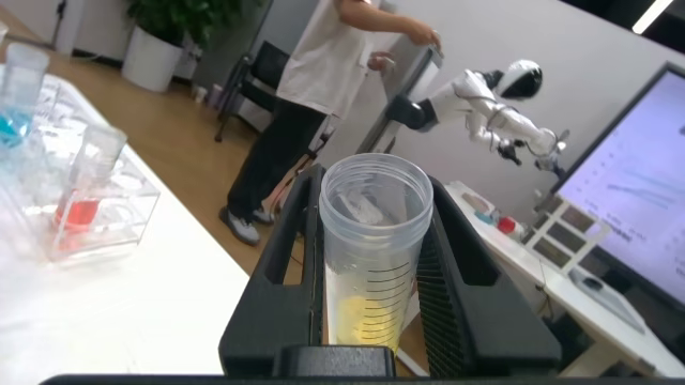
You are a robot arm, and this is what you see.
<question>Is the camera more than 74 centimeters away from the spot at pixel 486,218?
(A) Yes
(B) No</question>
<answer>A</answer>
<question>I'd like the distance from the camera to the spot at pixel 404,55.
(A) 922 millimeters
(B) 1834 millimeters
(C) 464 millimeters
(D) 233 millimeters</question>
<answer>B</answer>
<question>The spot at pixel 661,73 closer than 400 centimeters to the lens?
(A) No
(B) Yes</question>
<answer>B</answer>
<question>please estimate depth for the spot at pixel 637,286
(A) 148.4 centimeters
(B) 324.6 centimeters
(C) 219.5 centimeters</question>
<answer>C</answer>
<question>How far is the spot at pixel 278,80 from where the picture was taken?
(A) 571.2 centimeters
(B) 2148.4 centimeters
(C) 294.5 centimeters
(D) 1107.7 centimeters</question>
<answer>C</answer>
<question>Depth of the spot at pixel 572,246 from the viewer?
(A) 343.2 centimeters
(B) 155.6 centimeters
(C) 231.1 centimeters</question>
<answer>B</answer>
